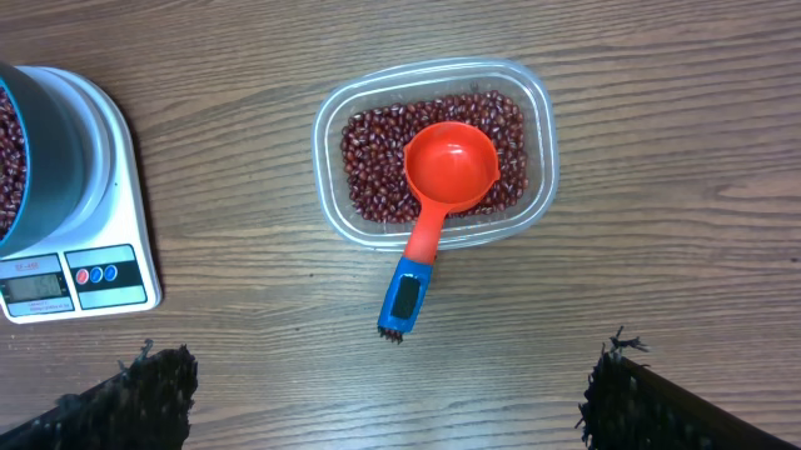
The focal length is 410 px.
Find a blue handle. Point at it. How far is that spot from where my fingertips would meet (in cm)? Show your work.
Where the fingertips would meet: at (396, 372), depth ≈ 9.5 cm
Blue handle: at (407, 289), depth ≈ 25.6 cm
Forward = object depth − fingertip depth = 25.6 − 9.5 = 16.1 cm
Right of the fingertips ≈ 0.7 cm
Down from the fingertips ≈ 0.7 cm
Distance = √(forward² + right² + down²) = √(16.1² + 0.7² + 0.7²) = 16.1 cm
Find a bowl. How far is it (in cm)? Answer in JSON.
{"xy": [418, 81], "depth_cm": 27.1}
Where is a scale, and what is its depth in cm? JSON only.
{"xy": [81, 275], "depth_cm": 36.1}
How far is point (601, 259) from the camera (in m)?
0.33
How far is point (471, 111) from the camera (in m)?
0.29
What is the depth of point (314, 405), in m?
0.37
